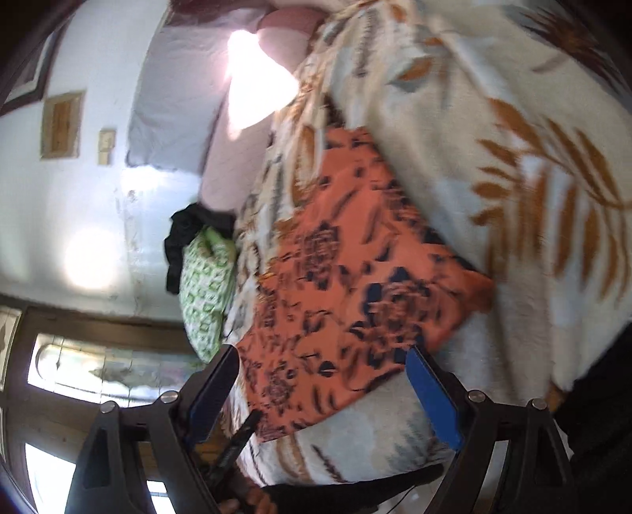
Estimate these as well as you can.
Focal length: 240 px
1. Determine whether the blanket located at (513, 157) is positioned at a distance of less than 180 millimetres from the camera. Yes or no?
Yes
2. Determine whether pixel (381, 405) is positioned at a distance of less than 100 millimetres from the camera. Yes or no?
No
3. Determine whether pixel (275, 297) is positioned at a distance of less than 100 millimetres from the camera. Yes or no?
No
